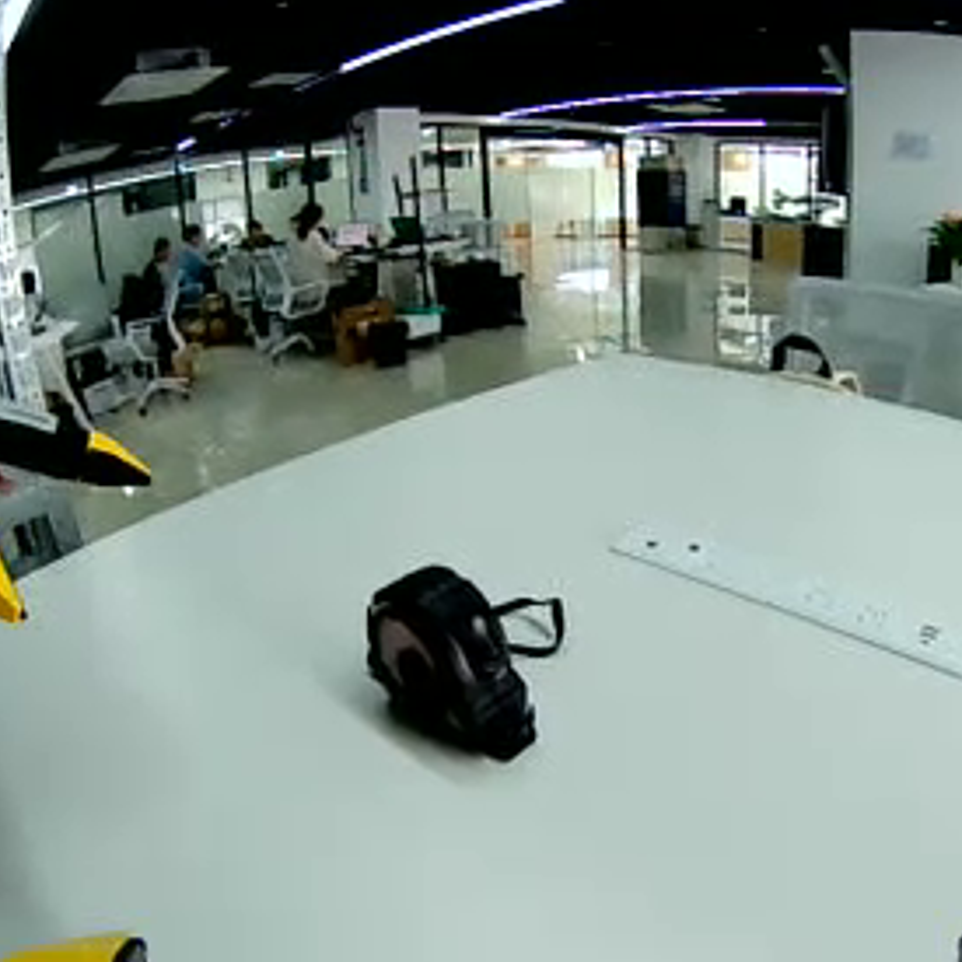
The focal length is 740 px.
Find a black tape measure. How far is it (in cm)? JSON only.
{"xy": [446, 652], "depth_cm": 37.1}
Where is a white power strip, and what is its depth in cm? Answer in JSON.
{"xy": [928, 641], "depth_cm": 45.8}
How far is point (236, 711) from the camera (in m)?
0.433
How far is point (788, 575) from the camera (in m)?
0.545
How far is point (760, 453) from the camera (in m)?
0.786
